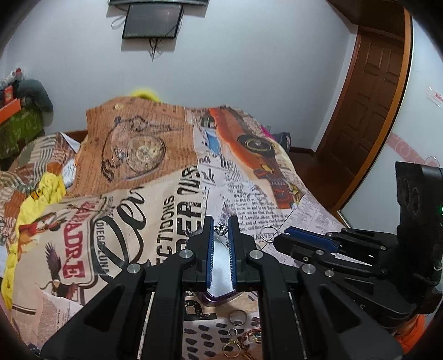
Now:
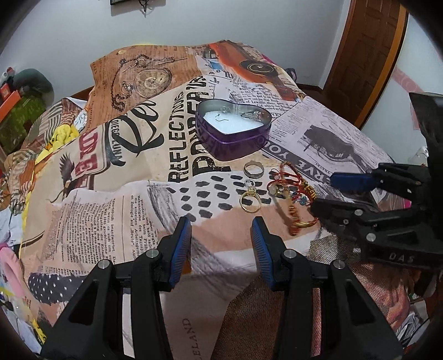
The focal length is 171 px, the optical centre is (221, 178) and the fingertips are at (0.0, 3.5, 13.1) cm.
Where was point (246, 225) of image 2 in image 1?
out of view
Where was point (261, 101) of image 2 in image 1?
[256, 216]
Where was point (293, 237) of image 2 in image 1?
out of view
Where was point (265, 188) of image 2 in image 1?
[246, 335]
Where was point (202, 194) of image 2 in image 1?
[190, 341]
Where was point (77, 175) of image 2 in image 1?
[66, 278]
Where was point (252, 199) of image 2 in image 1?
[233, 346]
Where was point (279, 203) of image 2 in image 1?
[255, 349]
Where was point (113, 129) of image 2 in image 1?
[99, 235]
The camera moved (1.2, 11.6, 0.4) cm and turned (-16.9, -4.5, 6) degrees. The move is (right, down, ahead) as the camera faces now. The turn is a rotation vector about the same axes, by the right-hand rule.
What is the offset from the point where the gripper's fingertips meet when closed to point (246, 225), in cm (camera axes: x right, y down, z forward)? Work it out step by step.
Same point in image 1: out of view, so can't triangulate
Depth ≈ 13.1 cm
Right of the camera = (x - centre x) * depth / focal length = (246 - 221) * 13.1 / 171 = 1.9 cm
Down from the camera = (y - centre y) * depth / focal length = (225 - 178) * 13.1 / 171 = 3.6 cm
Offset = (right, down, depth) - fingertips = (1.9, 3.6, 13.1) - (0.0, 3.5, 13.1) = (1.9, 0.1, 0.0) cm
Between the fingers? maybe
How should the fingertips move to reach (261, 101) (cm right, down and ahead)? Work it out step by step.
Same point in image 1: (256, 216)
Lens distortion: too large to triangulate
Depth ≈ 29.2 cm
Right of the camera ≈ 7.5 cm
Down from the camera ≈ -14.4 cm
Offset = (right, down, depth) - fingertips = (7.5, -14.4, 29.2) - (0.0, 3.5, 13.1) = (7.5, -17.9, 16.1) cm
Between the fingers? no
